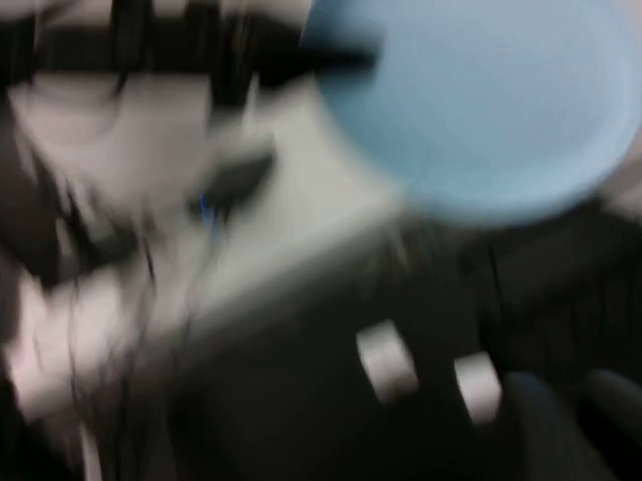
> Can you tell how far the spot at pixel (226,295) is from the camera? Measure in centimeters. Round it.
The depth is 73 centimeters.
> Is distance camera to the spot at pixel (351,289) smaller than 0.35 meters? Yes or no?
no
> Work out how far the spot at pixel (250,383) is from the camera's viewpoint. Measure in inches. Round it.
Depth: 27 inches.
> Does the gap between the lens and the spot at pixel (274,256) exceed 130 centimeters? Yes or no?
no
